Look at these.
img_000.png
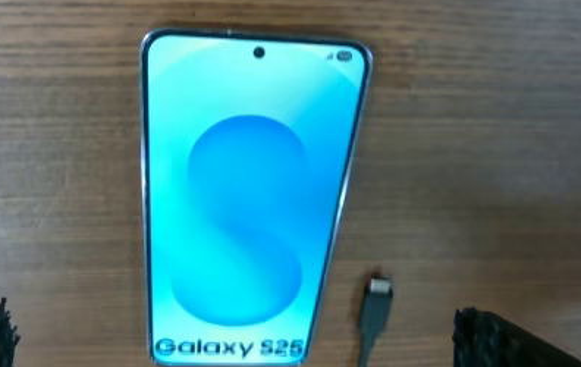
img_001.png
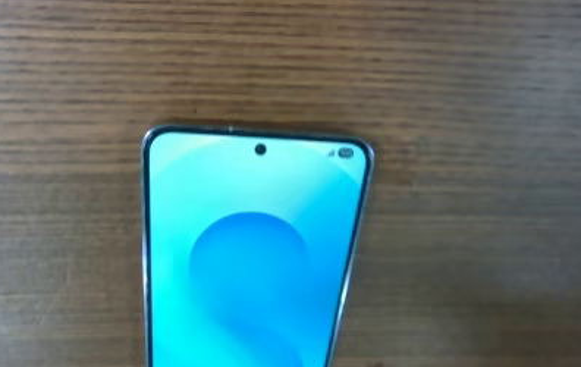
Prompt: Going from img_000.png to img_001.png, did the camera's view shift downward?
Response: no

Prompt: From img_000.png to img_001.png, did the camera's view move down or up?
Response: up

